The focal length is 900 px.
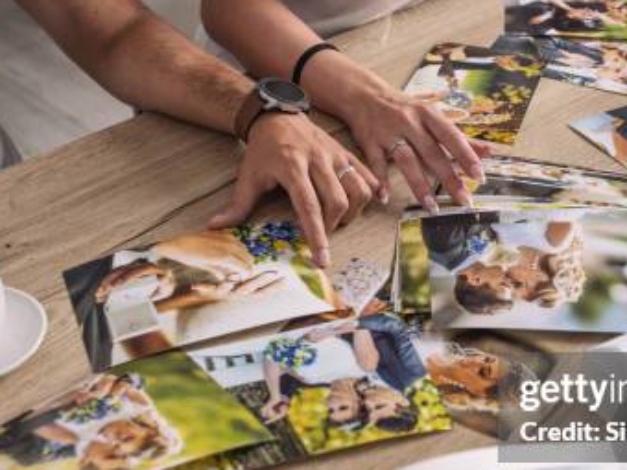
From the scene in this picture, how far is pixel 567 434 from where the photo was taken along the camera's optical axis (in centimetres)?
65

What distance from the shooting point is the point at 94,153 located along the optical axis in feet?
3.21

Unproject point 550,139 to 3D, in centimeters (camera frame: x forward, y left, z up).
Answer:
(98, -26, 11)

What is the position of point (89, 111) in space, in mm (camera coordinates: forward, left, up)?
(2485, 594, 328)

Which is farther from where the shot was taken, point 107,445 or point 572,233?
point 572,233

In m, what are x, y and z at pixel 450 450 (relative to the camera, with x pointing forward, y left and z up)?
(0.65, -0.10, -0.16)

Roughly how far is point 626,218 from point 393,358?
293 mm

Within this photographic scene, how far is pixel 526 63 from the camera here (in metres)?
1.10

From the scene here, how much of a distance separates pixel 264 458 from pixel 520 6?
809 millimetres

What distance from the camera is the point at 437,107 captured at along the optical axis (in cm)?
103

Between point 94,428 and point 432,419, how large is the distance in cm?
25

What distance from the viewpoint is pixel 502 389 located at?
695 millimetres

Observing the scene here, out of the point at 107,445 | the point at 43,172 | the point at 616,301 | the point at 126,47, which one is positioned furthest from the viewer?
the point at 126,47

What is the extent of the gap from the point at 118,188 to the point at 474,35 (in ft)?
1.69

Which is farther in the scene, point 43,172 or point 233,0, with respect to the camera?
point 233,0

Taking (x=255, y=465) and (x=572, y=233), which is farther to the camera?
(x=572, y=233)

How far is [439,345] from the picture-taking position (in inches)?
28.9

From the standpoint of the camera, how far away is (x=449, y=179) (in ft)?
2.95

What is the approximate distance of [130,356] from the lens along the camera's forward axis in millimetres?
735

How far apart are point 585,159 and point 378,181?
229mm

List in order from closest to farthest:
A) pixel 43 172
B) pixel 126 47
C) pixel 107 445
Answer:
pixel 107 445
pixel 43 172
pixel 126 47

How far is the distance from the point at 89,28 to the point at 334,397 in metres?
0.68

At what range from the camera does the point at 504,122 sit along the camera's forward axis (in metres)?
1.00
